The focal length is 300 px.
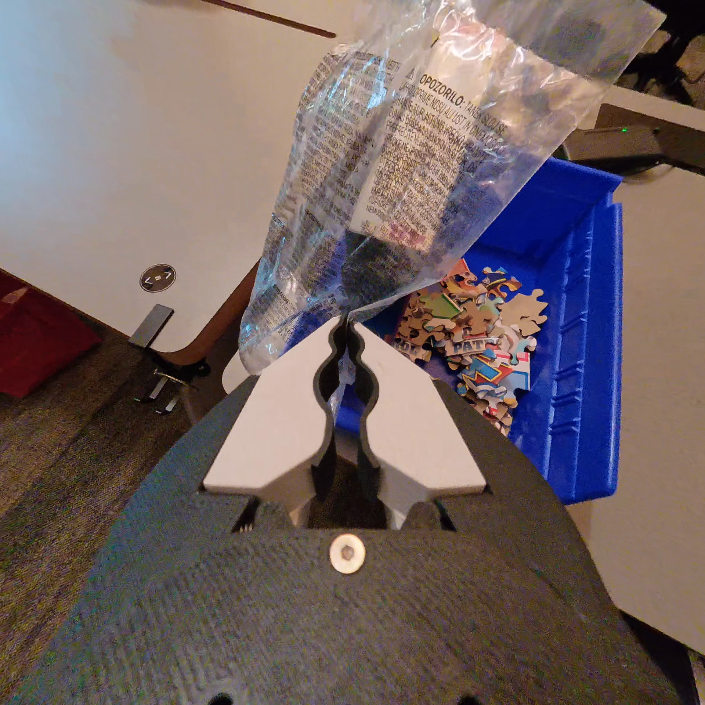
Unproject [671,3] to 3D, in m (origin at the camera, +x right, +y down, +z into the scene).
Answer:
(1.392, -1.525, 1.293)

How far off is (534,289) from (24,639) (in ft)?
4.468

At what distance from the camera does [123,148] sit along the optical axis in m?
0.375

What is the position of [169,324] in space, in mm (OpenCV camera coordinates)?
(-172, -26, 278)

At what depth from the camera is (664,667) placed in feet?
0.901

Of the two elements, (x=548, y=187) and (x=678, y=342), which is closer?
(x=548, y=187)

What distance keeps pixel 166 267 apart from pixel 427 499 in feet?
1.111

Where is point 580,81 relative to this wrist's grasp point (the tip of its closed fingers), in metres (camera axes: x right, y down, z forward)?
(0.081, -0.082, -0.048)

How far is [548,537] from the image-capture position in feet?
0.184

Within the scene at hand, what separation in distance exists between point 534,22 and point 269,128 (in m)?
0.392

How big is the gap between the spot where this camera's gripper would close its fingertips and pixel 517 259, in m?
0.305

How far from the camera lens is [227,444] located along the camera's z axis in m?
0.074

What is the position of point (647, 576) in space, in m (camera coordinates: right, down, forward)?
(0.237, 0.180, 0.237)

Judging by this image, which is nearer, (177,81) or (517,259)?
(517,259)

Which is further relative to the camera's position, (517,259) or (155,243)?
(517,259)

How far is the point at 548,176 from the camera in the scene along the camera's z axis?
0.285 m

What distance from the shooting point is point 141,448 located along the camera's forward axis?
3.011ft

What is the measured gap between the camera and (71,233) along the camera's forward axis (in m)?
0.318

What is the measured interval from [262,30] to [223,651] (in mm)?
761

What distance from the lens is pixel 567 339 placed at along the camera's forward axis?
0.827 ft

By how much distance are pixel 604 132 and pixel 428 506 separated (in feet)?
1.967

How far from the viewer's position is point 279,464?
0.069 m

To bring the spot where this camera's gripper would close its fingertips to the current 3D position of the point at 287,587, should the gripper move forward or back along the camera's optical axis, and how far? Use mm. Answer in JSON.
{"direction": "back", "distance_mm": 106}

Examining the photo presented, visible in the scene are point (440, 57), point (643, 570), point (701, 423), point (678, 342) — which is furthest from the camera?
point (678, 342)

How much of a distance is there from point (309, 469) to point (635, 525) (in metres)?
0.332

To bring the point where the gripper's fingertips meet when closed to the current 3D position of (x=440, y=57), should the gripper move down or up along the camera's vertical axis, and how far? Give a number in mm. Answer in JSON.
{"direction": "up", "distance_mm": 98}

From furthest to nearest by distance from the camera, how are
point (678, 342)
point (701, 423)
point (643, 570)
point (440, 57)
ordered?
point (678, 342) > point (701, 423) > point (643, 570) > point (440, 57)
